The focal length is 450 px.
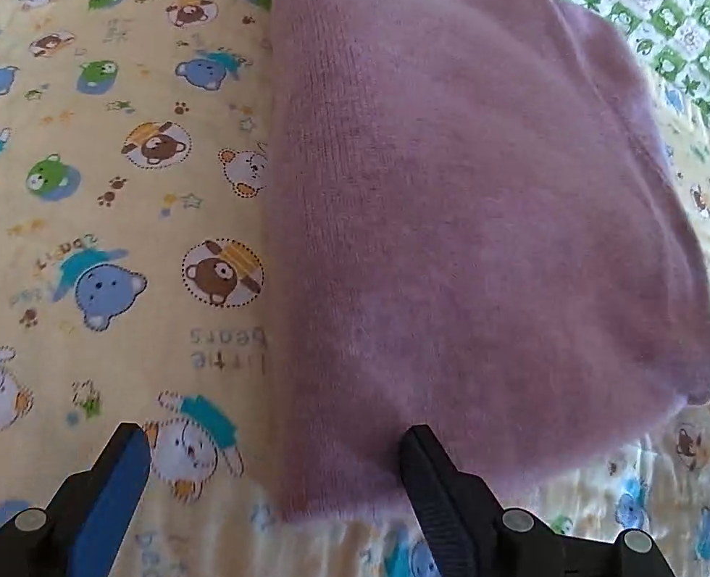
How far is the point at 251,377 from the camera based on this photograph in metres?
0.157

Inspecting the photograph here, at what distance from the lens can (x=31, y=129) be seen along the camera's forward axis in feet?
0.568

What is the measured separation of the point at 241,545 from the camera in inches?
4.96

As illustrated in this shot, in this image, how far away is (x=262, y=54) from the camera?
0.771ft

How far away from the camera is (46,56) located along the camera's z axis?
0.195 metres

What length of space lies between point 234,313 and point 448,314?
81 mm

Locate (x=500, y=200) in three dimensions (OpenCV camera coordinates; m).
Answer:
(0.051, -0.030, 0.148)

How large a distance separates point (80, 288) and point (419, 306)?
126 millimetres

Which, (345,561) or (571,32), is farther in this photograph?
(571,32)

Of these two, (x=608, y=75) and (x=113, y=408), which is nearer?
(x=113, y=408)

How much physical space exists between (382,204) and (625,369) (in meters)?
0.127

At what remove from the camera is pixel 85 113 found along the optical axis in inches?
7.37

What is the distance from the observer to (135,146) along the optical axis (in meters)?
0.187

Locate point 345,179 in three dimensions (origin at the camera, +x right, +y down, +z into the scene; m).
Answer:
(-0.002, -0.033, 0.134)

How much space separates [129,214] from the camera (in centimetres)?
17.1

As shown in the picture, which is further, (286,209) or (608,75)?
(608,75)

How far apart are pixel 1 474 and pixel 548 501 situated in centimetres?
22.3
